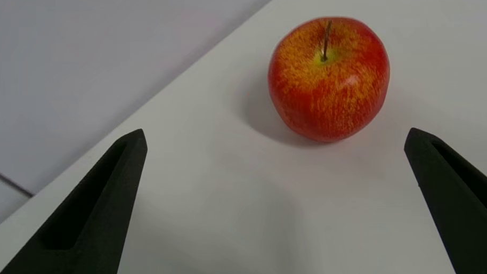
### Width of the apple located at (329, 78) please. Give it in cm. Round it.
8 cm wide.

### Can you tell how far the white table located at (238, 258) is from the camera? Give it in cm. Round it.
Maybe 22 cm.

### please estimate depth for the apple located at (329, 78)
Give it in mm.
It's 203 mm away.

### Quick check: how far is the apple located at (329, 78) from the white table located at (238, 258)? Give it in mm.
Roughly 125 mm in a straight line.

